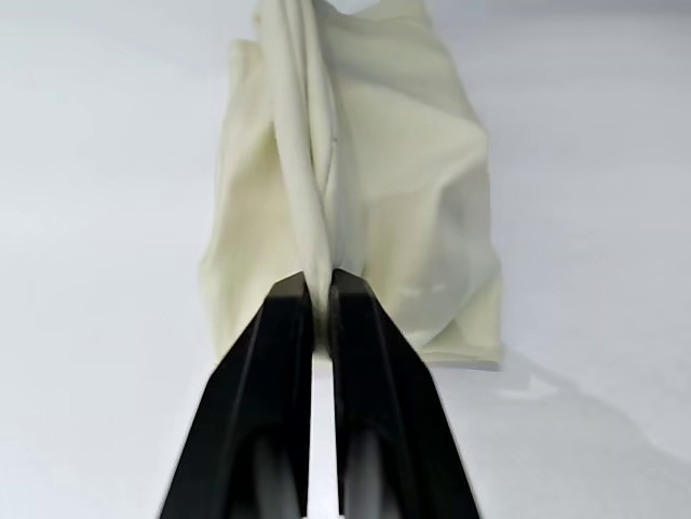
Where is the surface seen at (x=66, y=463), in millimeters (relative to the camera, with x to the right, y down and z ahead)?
(-151, 103, 175)

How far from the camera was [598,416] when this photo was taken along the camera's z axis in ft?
0.51

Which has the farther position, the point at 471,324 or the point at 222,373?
the point at 471,324

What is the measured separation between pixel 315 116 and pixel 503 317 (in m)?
0.14

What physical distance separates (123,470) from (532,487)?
0.661 ft

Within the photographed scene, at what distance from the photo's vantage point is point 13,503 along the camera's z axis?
0.559 feet

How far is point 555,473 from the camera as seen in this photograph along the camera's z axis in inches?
5.85

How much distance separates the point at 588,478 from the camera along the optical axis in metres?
0.15

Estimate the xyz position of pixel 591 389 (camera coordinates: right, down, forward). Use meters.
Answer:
(0.119, 0.056, 0.158)

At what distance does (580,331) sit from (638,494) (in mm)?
73

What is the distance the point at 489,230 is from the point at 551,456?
114 mm

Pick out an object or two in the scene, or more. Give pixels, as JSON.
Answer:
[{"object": "cloth", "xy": [356, 184]}]

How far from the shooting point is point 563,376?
162 mm

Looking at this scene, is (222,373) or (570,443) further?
(570,443)

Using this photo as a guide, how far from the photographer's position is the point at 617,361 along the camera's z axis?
0.16 metres

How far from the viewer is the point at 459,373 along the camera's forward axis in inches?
6.36

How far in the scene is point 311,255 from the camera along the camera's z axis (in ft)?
0.27

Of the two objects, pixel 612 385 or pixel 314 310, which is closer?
pixel 314 310
